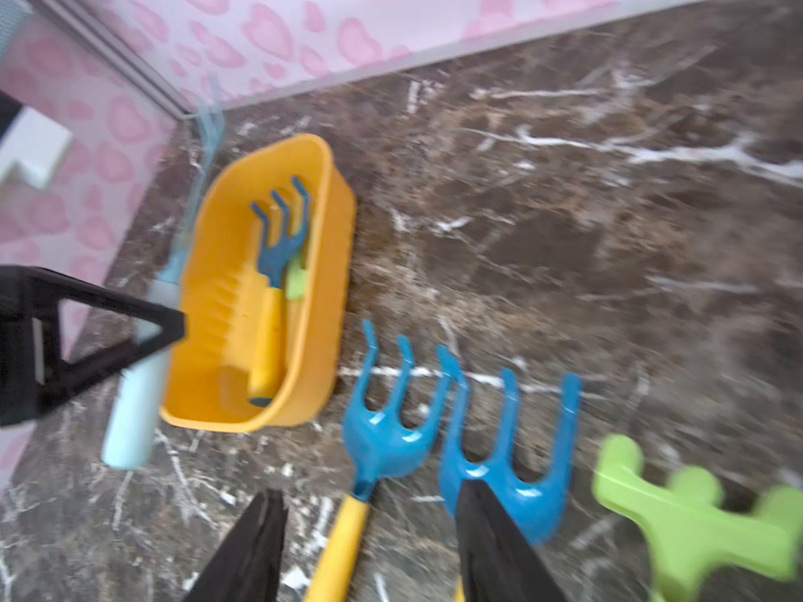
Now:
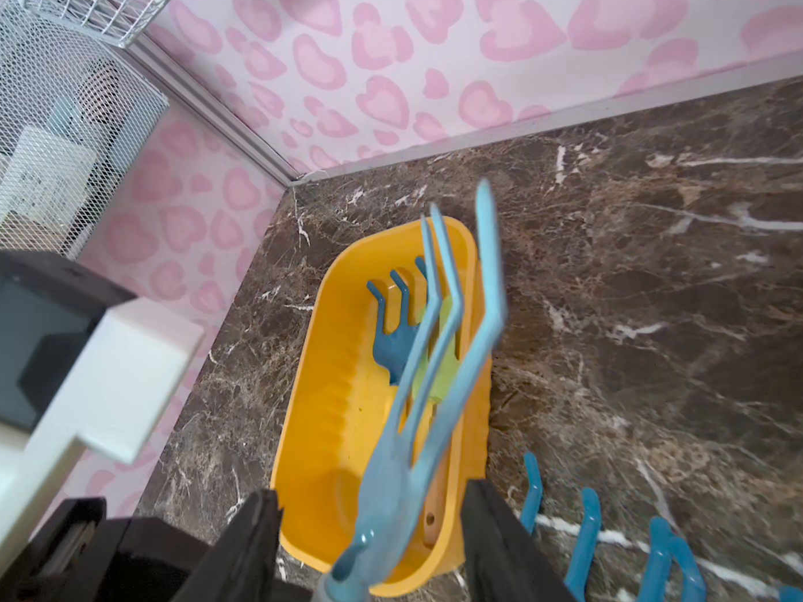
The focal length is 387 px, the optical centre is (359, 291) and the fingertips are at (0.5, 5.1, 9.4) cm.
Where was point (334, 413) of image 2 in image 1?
[220, 319]
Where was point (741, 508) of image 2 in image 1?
[496, 335]
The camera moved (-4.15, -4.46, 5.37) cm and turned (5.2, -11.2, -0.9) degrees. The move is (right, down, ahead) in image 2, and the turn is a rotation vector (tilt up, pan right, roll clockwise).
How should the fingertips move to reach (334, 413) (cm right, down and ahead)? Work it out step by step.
Same point in image 1: (220, 319)
Lens distortion: small, but non-square pixels can throw off triangulation
Depth by eye ≈ 35.4 cm
Right of the camera ≈ -2.3 cm
Down from the camera ≈ 10.5 cm
Offset = (right, down, depth) - fingertips = (-2.3, 10.5, 35.4) - (0.5, 5.1, 9.4) = (-2.8, 5.4, 26.0) cm
Between the fingers? no
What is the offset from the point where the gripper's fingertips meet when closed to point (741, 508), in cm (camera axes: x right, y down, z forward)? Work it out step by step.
Same point in image 1: (496, 335)
Lens distortion: small
Corrected for the turn = (496, 335) rotated by (-5.2, 11.2, 0.9) degrees = (591, 380)
Disparity in x = 591 - 741 = -150 px
Pixels from centre = 591 - 359 = 232 px
Depth = (focal length · move right - pixels from centre · move ahead) / disparity = (387 · (-4.15) - 232 · 5.37) / (-150) = (-1606.05 - 1245.84) / (-150) = -2851.89 / (-150) = 19.0 cm
Right of the camera ≈ 18.9 cm
Down from the camera ≈ 9.9 cm
Offset = (right, down, depth) - fingertips = (18.9, 9.9, 19.0) - (0.5, 5.1, 9.4) = (18.4, 4.8, 9.6) cm
Between the fingers? no
